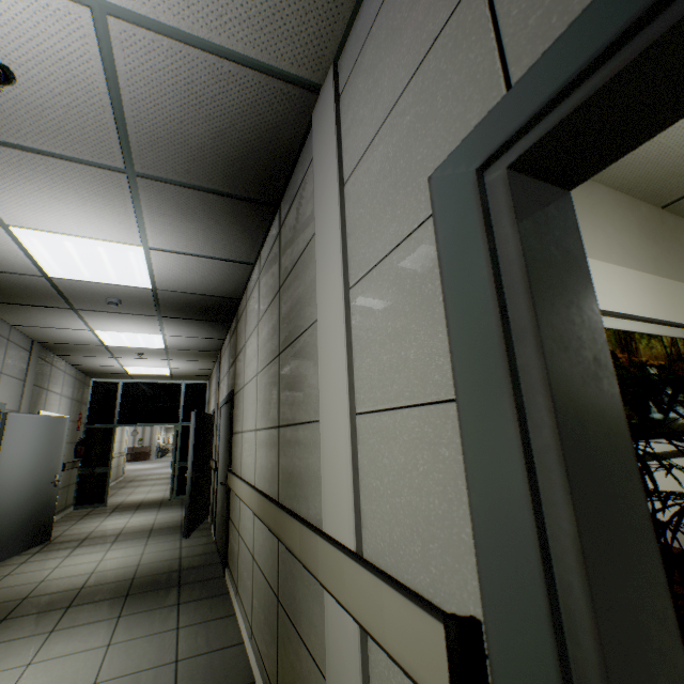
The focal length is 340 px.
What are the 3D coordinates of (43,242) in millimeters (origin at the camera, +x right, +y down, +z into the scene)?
(-2620, -877, 3000)

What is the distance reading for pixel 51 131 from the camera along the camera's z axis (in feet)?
6.40

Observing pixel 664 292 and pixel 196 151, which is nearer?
pixel 196 151

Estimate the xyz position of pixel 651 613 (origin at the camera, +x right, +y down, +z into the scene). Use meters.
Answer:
(0.49, 0.43, 0.54)

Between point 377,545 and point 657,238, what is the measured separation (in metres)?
3.30

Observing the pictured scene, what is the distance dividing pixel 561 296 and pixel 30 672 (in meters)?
4.03

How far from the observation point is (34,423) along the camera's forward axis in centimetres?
540

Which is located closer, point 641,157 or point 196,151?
point 196,151

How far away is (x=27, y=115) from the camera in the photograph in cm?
185

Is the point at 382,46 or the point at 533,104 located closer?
the point at 533,104

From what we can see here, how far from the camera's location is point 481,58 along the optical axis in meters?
0.78

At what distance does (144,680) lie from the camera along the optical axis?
232cm

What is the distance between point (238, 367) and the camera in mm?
4293

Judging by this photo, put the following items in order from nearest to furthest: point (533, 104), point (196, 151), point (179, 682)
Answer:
point (533, 104), point (196, 151), point (179, 682)

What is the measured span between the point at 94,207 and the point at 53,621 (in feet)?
12.2

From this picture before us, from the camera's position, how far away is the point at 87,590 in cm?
379

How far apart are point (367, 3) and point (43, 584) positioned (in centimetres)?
614

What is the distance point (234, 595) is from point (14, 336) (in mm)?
4995

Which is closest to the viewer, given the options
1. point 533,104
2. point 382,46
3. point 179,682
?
point 533,104

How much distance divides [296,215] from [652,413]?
2508 millimetres

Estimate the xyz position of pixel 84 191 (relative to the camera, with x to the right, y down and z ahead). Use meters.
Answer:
(-1.82, -1.07, 2.43)

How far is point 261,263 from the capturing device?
3291mm

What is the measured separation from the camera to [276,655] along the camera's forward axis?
1.95 meters
